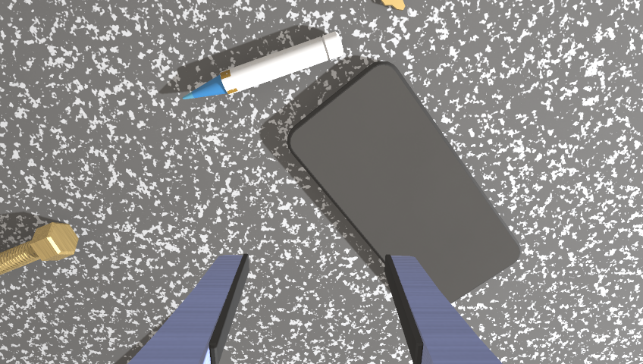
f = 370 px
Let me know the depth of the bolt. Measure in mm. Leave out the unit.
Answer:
203
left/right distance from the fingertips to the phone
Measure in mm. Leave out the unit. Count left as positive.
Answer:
-47
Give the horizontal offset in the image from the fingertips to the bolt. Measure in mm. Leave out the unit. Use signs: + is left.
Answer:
+150
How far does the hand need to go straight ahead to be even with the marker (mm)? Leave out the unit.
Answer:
98
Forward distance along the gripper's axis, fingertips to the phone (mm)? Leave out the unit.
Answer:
102
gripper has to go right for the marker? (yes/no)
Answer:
no
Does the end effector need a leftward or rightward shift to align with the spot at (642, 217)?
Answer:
right
